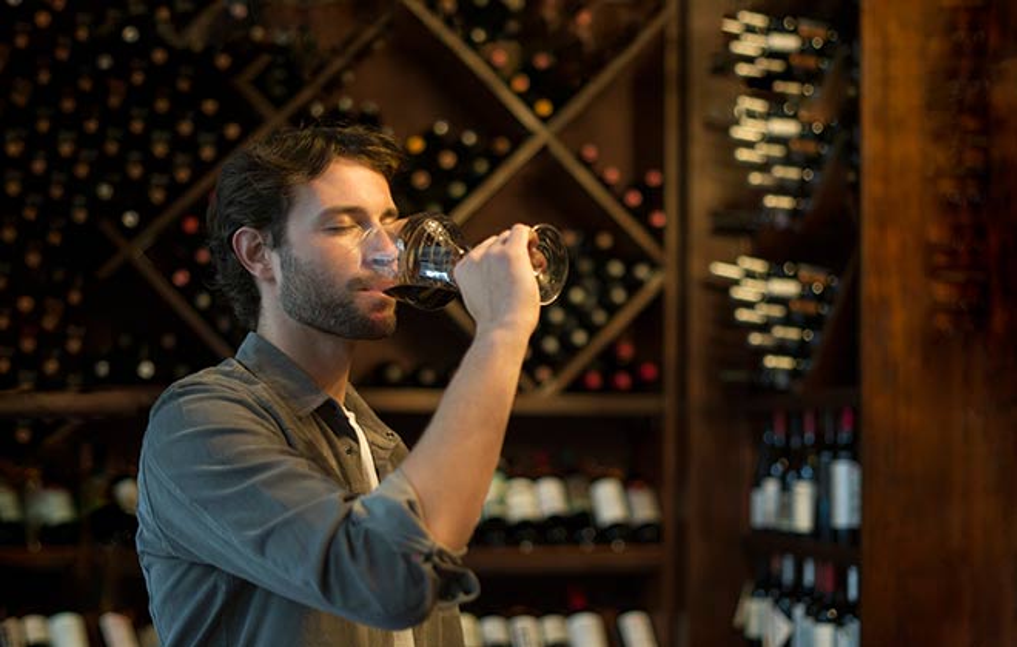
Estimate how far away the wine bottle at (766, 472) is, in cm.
339.8
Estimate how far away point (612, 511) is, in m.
3.412
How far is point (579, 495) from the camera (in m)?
3.451
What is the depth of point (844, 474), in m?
2.887
